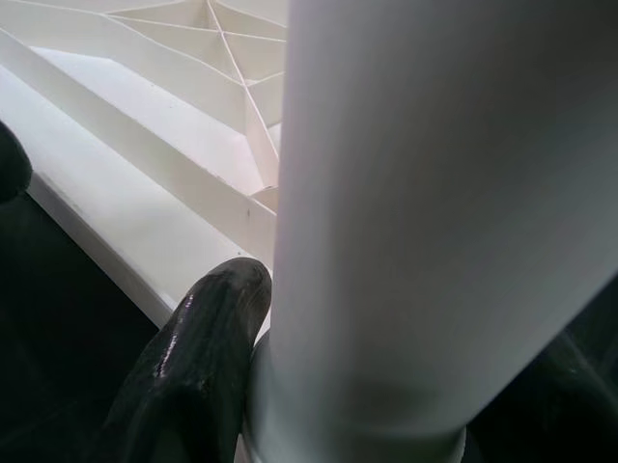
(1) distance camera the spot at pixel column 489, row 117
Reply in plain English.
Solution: The range from the camera to the spot at pixel column 489, row 117 is 1.6 inches.
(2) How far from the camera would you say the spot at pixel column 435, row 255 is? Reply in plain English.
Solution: The spot at pixel column 435, row 255 is at a depth of 2.0 inches.
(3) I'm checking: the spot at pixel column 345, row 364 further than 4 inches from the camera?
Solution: no
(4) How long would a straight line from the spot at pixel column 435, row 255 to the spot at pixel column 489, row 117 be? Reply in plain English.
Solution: Going straight from the spot at pixel column 435, row 255 to the spot at pixel column 489, row 117 covers 0.7 inches.
